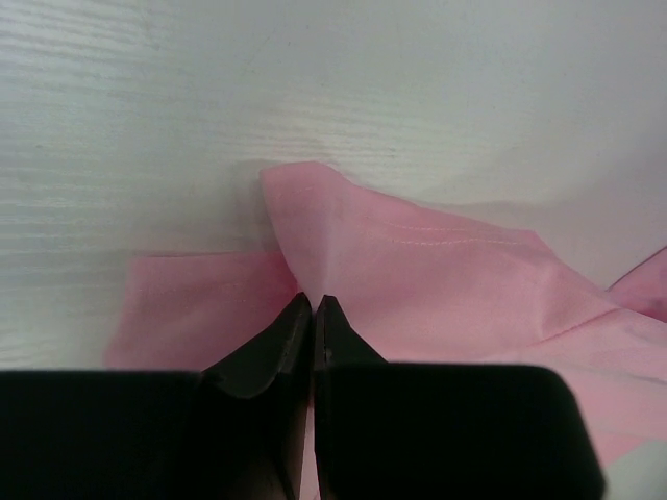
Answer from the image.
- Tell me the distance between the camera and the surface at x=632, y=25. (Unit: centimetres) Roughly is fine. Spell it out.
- Twenty-two centimetres.
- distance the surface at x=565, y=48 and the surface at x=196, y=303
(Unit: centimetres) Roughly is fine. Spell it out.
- Twenty-two centimetres.
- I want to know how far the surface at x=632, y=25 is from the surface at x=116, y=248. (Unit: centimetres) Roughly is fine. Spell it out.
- Twenty-eight centimetres.
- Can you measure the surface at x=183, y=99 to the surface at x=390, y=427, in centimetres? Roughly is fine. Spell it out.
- Fourteen centimetres.
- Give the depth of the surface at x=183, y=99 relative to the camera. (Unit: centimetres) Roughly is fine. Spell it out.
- Fourteen centimetres.
